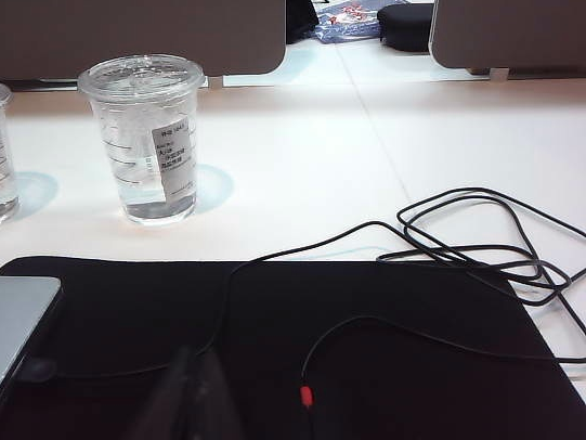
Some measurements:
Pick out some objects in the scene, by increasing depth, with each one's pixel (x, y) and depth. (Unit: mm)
- black cable: [534, 272], 347 mm
- clear plastic cup: [144, 106], 360 mm
- black case: [405, 27], 830 mm

